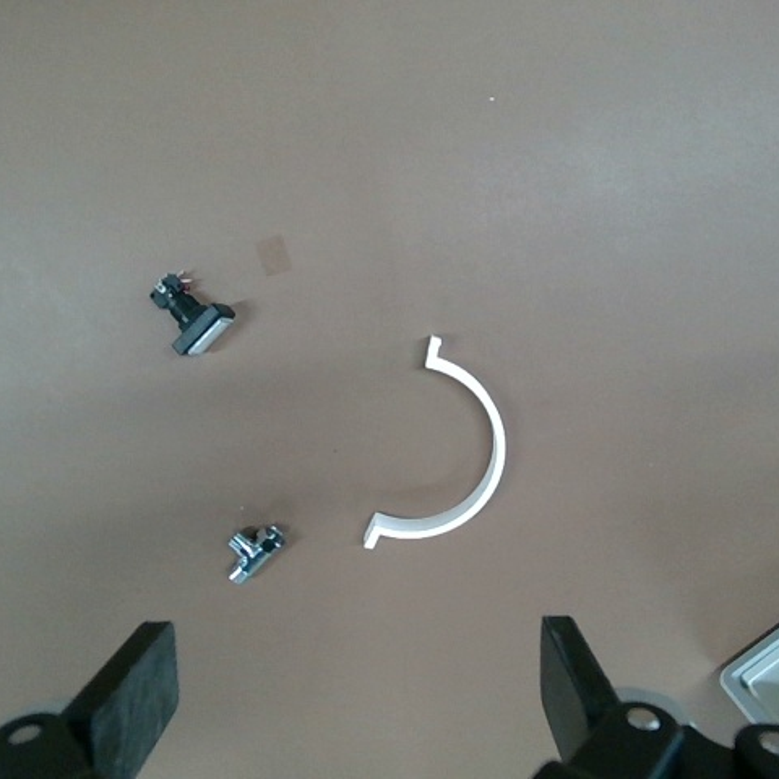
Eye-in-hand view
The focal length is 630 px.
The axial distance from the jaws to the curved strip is 38.4 cm.
